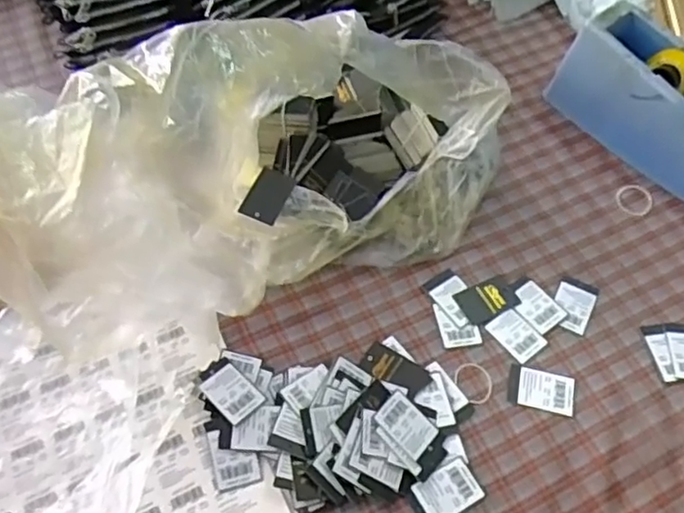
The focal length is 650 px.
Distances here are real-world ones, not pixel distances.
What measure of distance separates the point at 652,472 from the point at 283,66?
40.1 cm

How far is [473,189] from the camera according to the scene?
54.2cm

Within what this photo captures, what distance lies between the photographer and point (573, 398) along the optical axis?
0.491 meters

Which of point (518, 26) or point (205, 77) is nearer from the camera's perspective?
point (205, 77)

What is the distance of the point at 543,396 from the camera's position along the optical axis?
1.613 feet

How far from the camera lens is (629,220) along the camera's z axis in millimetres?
589

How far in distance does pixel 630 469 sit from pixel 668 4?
493mm

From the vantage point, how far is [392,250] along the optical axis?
54.9 cm

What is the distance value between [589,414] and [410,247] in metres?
0.184

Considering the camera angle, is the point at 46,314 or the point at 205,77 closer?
the point at 46,314

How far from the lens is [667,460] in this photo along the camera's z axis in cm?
46.8

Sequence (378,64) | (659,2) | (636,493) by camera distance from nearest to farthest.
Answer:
(636,493), (378,64), (659,2)

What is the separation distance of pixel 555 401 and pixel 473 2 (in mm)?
454

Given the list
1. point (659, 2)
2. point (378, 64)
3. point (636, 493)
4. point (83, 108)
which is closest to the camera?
point (83, 108)

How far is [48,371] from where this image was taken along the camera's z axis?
47.7 cm

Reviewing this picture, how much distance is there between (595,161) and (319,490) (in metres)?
0.407

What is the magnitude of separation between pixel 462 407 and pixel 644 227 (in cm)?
24.9

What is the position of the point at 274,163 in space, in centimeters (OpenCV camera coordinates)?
(-5.9, -8.1, 56.0)

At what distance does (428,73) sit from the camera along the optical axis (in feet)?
1.720

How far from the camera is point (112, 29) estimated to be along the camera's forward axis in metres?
0.630

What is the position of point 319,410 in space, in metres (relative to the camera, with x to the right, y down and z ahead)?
(-0.016, 0.108, 0.456)

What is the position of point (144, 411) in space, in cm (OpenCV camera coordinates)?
(-14.6, 11.5, 47.3)
